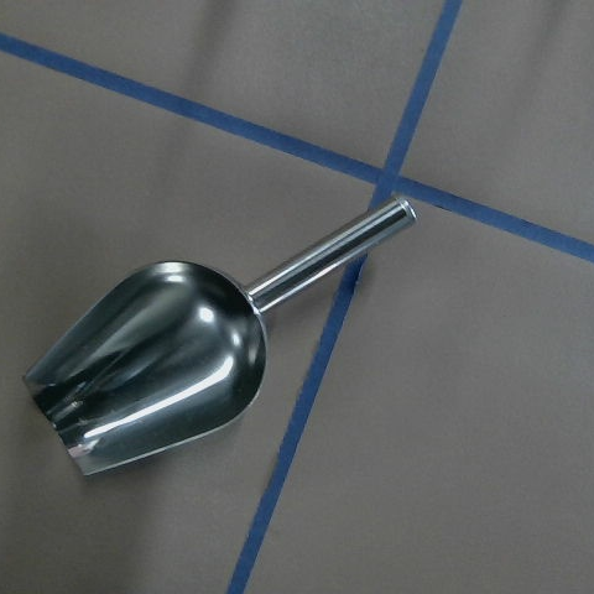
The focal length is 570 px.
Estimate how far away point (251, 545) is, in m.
0.343
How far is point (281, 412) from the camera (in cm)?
33.9
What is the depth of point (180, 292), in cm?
30.2
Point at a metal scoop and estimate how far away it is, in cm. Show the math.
Position in the image: (160, 365)
Edges: (57, 430), (404, 199)
Size in the image = sqrt((404 - 57)^2 + (430 - 199)^2) = 417 px
Physical size ≈ 23.5 cm
Depth = focal length * physical size / size in the image = 570 * 23.5 / 417 = 32.1 cm
